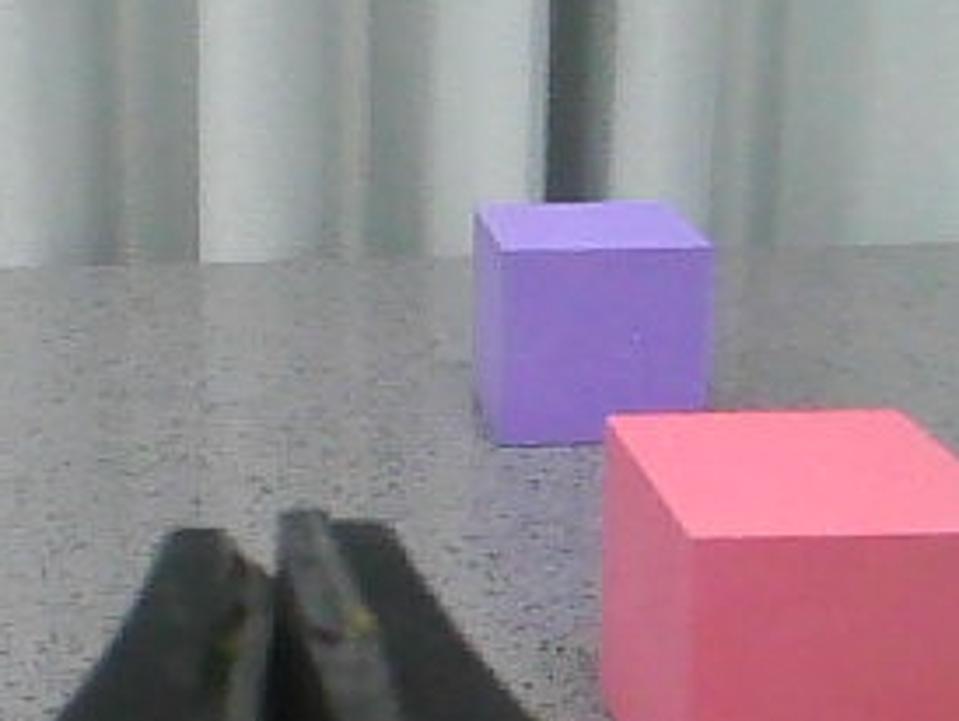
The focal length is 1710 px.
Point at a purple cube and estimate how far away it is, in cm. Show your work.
Position in the image: (589, 288)
Edges: (593, 204), (593, 442)
Apparent span = 442 - 204 = 238 px
Physical span ≈ 7.4 cm
Distance = focal length * physical span / apparent span = 1710 * 7.4 / 238 = 53.2 cm
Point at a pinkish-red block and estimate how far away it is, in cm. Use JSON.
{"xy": [813, 572], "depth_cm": 29.2}
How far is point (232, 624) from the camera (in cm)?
9.9
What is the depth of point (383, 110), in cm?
72.6
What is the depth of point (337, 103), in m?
0.719
